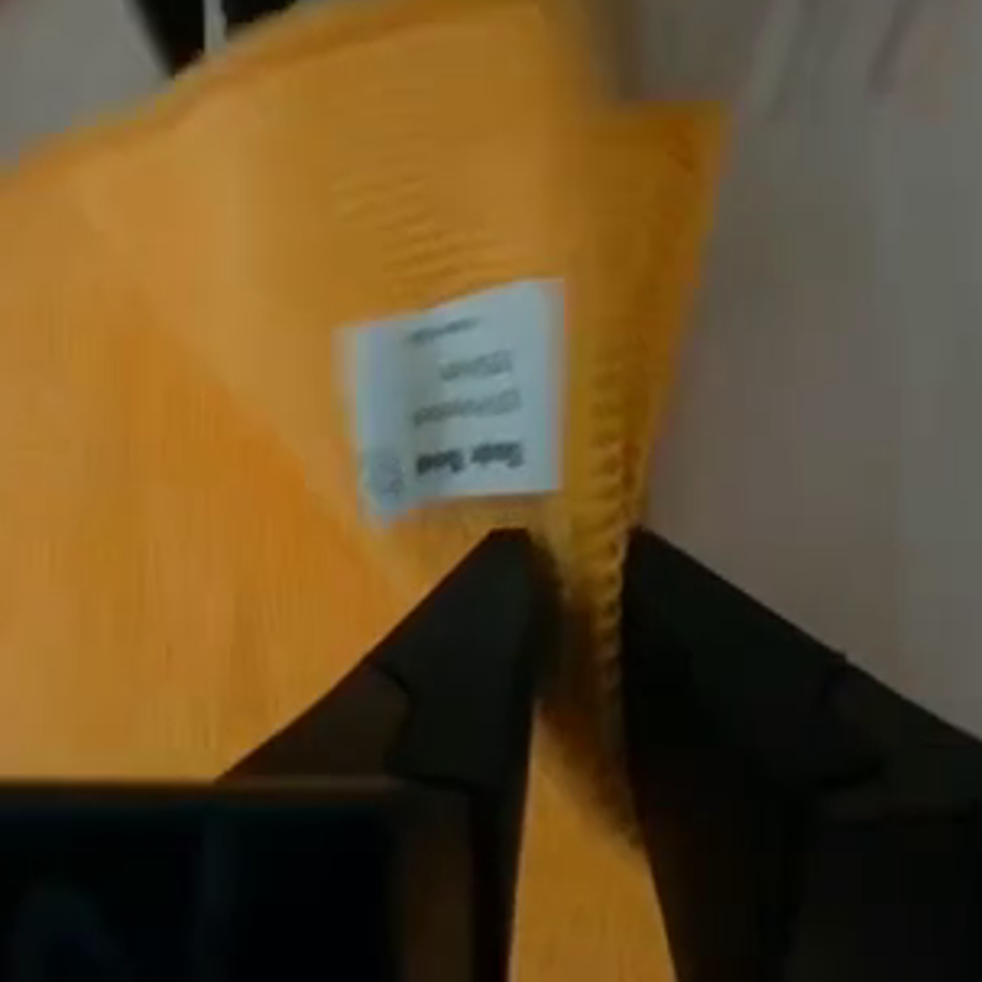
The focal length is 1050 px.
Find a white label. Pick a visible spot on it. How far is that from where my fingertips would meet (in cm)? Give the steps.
Where the fingertips would meet: at (590, 591), depth ≈ 11.0 cm
White label: at (458, 400), depth ≈ 11.3 cm
Forward = object depth - fingertip depth = 11.3 - 11.0 = 0.3 cm
Right of the fingertips ≈ -1.4 cm
Down from the fingertips ≈ -2.0 cm
Distance = √(forward² + right² + down²) = √(0.3² + (-1.4)² + (-2.0)²) = 2.5 cm
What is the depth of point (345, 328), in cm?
12.2
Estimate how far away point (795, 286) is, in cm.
13.8
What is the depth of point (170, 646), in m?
0.138
